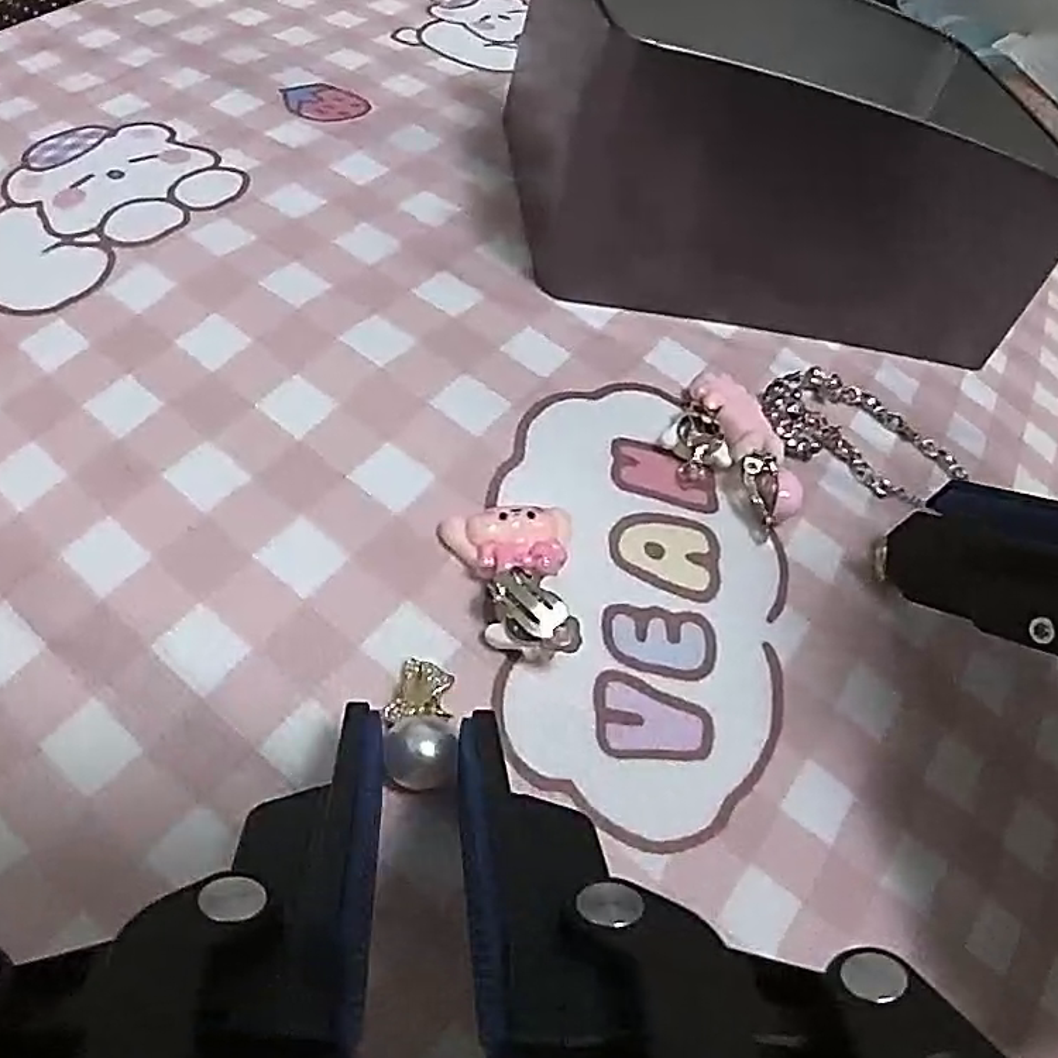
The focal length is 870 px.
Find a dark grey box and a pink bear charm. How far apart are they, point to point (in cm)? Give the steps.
Dark grey box: pixel (734, 141), depth: about 15.7 cm
Pink bear charm: pixel (505, 536), depth: about 15.1 cm
Gap across the image: about 9.4 cm
Depth gap = 15.7 - 15.1 = 0.6 cm
Straight-line distance = sqrt(gap across the image^2 + depth gap^2) = sqrt(9.4^2 + 0.6^2) = 9.4 cm
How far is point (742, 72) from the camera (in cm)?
14.4
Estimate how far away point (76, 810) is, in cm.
11.5
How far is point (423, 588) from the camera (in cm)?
14.6
